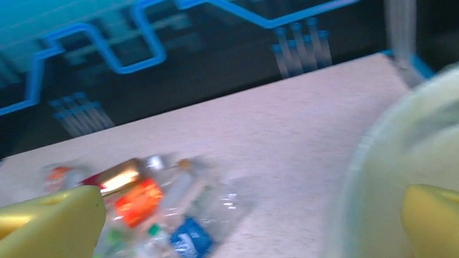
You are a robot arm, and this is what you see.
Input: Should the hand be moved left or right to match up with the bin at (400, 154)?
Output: It's right for the bin at (400, 154).
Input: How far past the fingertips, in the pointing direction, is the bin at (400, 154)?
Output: That'd be 10.3 centimeters.
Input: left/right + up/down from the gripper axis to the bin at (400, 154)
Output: The gripper should go 10.8 centimeters right and 6.5 centimeters down.
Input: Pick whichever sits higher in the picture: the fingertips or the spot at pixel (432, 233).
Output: The fingertips are higher in the picture.
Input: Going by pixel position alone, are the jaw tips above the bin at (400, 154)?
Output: No.
